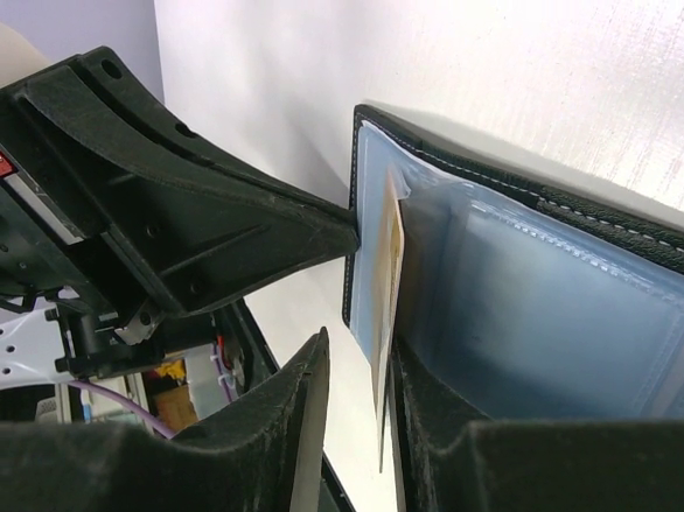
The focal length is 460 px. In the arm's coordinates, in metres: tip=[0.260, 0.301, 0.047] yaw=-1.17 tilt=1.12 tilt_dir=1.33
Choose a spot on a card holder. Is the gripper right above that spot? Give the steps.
Card holder: at (541, 320)
Going straight down, the gripper lands at: (438, 321)
Error right in the picture ~ 0.052 m
Error up in the picture ~ 0.021 m
Picture right, in the arm's axes = (cos(yaw), sin(yaw)) = (cos(-1.17), sin(-1.17)) = (0.390, -0.921)
Picture up, in the arm's axes = (-sin(yaw), cos(yaw)) = (0.921, 0.390)
Move = error right * picture right + error up * picture up = 0.052 * (0.390, -0.921) + 0.021 * (0.921, 0.390) = (0.040, -0.040) m
Goal = tip + move = (0.260, 0.301) + (0.040, -0.040) = (0.300, 0.261) m
Distance to move = sqrt(0.040**2 + (-0.040)**2) = 0.057 m
Lined up (within 0.02 m)? 0.057 >= 0.02, so no
